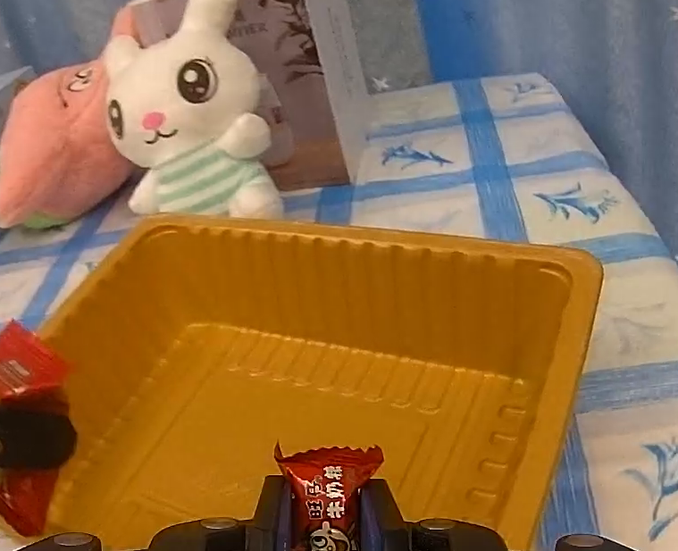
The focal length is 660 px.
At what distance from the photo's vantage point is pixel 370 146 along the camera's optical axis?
57.2 centimetres

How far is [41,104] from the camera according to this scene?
1.793 ft

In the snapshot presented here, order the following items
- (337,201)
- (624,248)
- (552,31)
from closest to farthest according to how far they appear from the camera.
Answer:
1. (624,248)
2. (337,201)
3. (552,31)

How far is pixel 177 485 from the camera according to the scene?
31.9 centimetres

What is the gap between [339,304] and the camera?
0.358m

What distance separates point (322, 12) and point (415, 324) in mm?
274

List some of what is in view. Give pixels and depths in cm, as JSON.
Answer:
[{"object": "small red candy", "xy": [329, 504], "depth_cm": 12.5}]

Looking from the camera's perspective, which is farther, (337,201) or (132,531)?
(337,201)

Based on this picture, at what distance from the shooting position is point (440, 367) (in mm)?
342

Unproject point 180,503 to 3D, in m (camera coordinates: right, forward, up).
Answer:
(-0.078, 0.309, -0.111)

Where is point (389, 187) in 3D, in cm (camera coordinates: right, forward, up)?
(3.8, 50.9, 6.7)

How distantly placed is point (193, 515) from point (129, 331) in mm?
125

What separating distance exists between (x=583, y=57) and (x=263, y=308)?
1.458 feet

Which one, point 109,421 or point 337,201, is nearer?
point 109,421

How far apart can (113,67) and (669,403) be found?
43.3 centimetres

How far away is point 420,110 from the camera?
617 mm

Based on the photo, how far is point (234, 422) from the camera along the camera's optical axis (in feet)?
1.131

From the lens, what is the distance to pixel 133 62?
446 mm
